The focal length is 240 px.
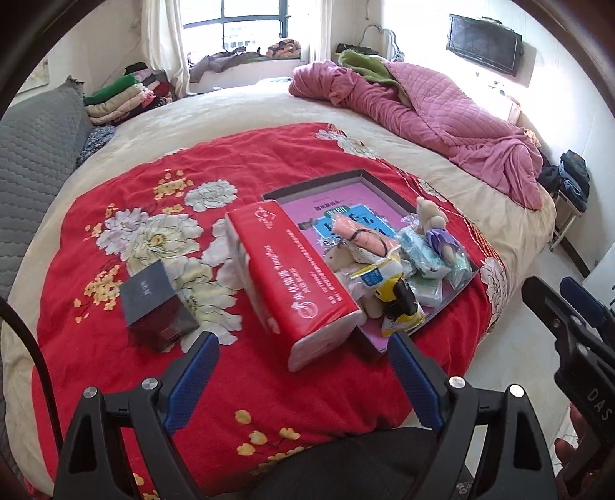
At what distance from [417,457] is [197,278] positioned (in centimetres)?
36.2

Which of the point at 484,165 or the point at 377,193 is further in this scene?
the point at 484,165

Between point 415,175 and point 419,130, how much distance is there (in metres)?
0.333

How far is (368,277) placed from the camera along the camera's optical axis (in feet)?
0.784

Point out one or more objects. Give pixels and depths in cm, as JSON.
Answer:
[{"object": "dark box", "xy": [154, 304], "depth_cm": 21.8}, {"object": "heaped pink quilt", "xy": [434, 96], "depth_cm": 66.6}, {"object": "red floral blanket", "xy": [115, 239], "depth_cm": 36.4}, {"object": "red tissue pack", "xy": [296, 281], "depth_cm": 21.3}, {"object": "bed", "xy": [246, 104], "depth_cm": 92.1}]

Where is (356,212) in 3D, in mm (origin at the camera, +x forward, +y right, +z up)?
(400, 90, 99)

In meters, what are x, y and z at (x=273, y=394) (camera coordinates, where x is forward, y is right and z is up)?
(0.220, -0.033, -0.130)

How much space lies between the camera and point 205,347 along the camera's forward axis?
0.098 m

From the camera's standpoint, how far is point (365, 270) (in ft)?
0.792

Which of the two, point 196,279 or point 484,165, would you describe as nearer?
point 196,279

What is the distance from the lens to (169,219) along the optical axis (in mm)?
388

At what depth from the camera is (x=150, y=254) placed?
0.329 meters

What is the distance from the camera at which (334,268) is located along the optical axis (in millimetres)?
286

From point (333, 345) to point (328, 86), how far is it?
1.092 m

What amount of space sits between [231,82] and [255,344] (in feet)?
9.694

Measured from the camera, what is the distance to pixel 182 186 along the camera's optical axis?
0.453 meters

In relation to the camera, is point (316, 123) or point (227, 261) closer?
point (227, 261)

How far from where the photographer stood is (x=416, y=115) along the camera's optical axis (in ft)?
2.284
